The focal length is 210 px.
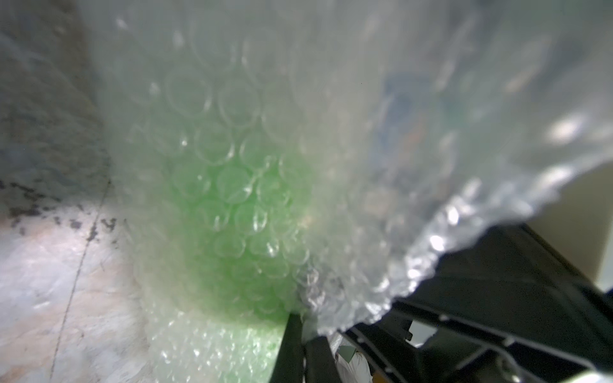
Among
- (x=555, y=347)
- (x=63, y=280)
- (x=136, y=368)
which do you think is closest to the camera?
(x=555, y=347)

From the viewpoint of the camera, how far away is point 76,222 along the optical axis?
0.082 m

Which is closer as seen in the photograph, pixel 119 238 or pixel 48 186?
pixel 48 186

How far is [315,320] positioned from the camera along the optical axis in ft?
0.279

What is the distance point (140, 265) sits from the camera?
4.00 inches

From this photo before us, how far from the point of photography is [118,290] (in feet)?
0.338

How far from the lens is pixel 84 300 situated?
3.69 inches

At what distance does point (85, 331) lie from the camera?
99 mm

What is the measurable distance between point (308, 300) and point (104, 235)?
0.090 m

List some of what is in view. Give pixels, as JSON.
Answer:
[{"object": "green bowl", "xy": [238, 212]}]

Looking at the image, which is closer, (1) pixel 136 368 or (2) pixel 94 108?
(2) pixel 94 108

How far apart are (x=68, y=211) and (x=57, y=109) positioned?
34 mm

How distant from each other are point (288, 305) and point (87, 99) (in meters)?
0.103

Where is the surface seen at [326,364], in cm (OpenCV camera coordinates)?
(0.7, 4.8, 6.5)

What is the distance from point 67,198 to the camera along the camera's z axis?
7.7cm

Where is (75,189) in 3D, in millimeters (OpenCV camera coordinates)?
(-83, -2, 78)

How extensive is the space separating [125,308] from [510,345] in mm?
158

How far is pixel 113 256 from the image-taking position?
0.314 ft
